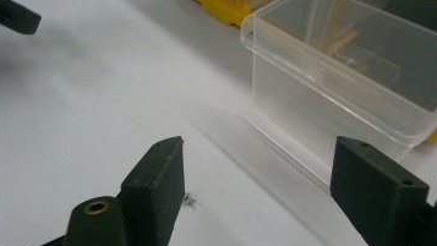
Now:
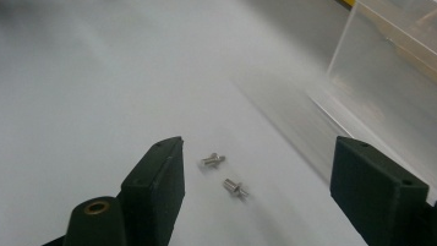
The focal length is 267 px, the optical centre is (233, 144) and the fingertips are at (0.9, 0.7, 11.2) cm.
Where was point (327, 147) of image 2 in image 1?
[266, 161]
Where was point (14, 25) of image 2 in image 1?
out of view
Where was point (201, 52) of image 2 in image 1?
[155, 91]
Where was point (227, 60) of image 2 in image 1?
[176, 96]
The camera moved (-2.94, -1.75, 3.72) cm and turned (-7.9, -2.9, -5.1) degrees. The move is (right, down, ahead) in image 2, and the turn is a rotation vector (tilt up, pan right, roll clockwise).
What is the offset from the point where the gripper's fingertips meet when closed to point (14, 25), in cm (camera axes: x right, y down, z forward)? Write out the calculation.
Same point in image 1: out of view, so can't triangulate
Depth by eye ≈ 23.1 cm
Right of the camera ≈ -19.1 cm
Down from the camera ≈ -10.4 cm
Offset = (right, down, depth) - fingertips = (-19.1, -10.4, 23.1) - (0.9, 0.7, 11.2) = (-20.0, -11.1, 11.9) cm
Would the fingertips close on that exact spot? no
